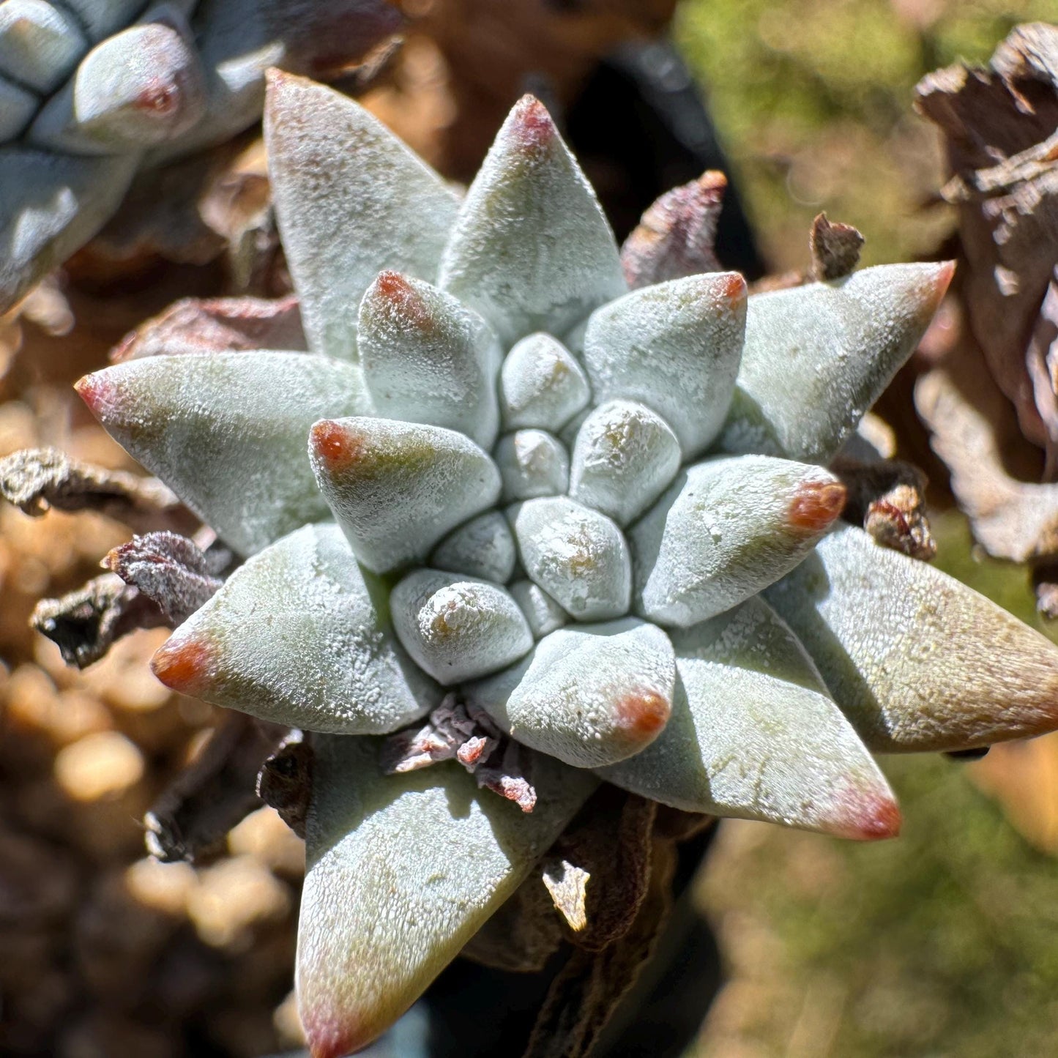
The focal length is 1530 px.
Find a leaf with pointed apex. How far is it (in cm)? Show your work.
Location: (758, 736)
Edge pixels: (670, 635), (894, 834)
Size in pixels = √((894 − 670)² + (834 − 635)²) = 300 px
True size ≈ 1.6 cm
Depth = focal length × true size / size in pixels = 1530 × 1.6 / 300 = 8.2 cm
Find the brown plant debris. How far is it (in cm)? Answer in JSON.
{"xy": [466, 749], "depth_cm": 8.4}
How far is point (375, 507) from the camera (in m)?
0.083
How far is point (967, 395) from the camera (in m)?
0.115
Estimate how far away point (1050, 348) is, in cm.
10.2
